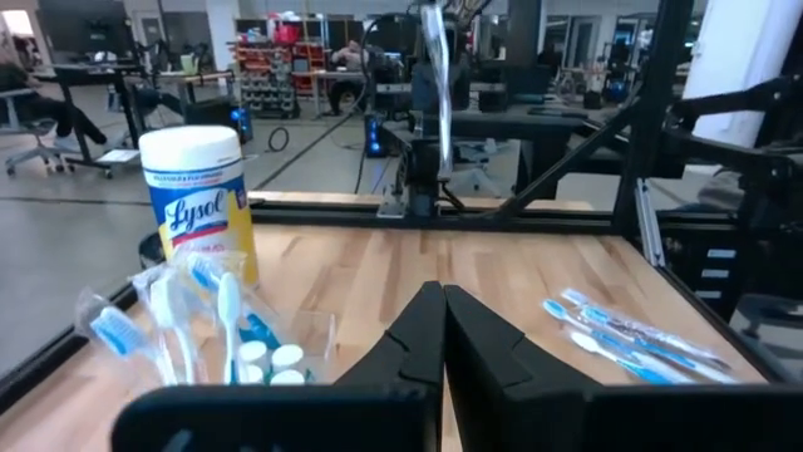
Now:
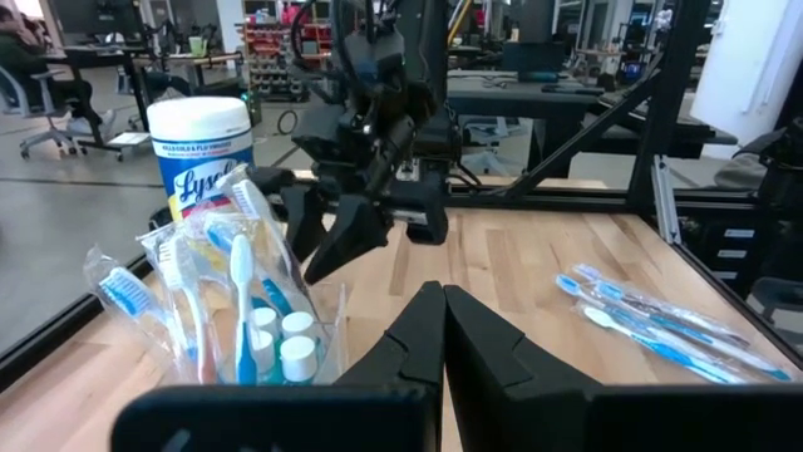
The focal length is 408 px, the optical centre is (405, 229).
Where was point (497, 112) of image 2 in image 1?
[486, 134]
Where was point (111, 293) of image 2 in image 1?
[101, 333]
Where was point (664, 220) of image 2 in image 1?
[648, 242]
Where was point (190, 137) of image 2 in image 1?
[181, 167]
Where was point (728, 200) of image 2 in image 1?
[709, 221]
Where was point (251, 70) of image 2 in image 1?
[242, 88]
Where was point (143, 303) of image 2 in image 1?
[133, 342]
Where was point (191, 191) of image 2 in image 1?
[182, 220]
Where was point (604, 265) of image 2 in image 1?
[590, 289]
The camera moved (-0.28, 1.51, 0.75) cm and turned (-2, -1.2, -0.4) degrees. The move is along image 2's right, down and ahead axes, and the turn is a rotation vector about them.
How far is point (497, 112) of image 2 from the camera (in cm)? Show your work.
In image 1: (486, 134)
Lens distortion: small
Corrected for the turn = (486, 134) rotated by (2, 1.2, 0.4) degrees = (496, 119)
Disparity in y = 119 - 112 = 7 px, too small to triangulate
Depth by eye: about 102.8 cm
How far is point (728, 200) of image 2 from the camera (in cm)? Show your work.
In image 1: (709, 221)
Lens distortion: small
Corrected for the turn = (709, 221) rotated by (2, 1.2, 0.4) degrees = (723, 209)
Disparity in y = 209 - 200 = 9 px, too small to triangulate
Depth by eye: about 71.0 cm
